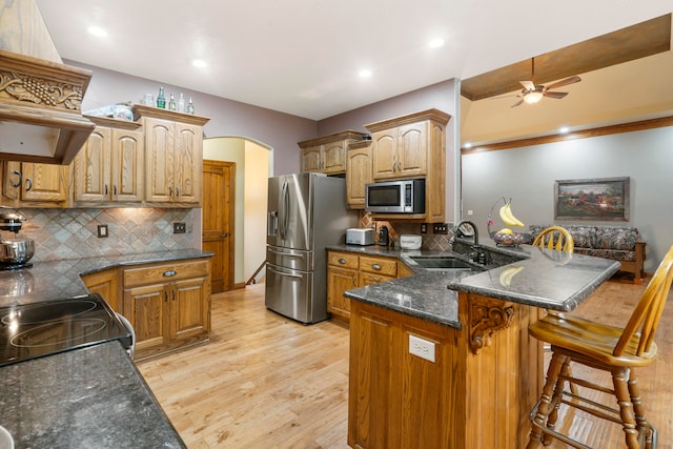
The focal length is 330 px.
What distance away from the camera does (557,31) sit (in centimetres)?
264

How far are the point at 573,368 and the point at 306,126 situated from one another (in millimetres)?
4319

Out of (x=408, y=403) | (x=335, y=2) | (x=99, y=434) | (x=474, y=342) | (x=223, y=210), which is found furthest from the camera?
(x=223, y=210)

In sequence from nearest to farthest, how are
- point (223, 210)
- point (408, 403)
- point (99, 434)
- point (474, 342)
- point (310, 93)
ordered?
1. point (99, 434)
2. point (474, 342)
3. point (408, 403)
4. point (310, 93)
5. point (223, 210)

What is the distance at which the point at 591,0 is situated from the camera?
2.25 meters

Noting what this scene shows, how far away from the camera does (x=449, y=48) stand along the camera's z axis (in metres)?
2.90

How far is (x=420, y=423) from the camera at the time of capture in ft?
4.70

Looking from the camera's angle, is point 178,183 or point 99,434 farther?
point 178,183

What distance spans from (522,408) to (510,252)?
945 millimetres

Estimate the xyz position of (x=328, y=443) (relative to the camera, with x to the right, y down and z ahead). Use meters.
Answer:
(-0.05, 1.25, 1.89)

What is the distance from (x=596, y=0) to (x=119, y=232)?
440cm

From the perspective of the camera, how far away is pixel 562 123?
6402mm

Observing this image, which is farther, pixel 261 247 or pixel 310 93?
pixel 261 247

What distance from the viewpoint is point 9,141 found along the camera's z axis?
51.1 inches

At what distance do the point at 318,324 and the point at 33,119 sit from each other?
3.38m

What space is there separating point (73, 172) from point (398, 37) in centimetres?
293

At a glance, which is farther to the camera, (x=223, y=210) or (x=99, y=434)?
(x=223, y=210)

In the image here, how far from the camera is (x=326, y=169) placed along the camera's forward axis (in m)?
4.53

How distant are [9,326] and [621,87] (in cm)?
679

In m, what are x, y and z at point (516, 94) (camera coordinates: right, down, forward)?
(2.74, -1.98, 5.04)

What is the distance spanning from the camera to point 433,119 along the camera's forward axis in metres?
3.45

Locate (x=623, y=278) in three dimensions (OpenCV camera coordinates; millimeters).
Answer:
(5528, 1035, 6387)

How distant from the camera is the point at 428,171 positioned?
136 inches
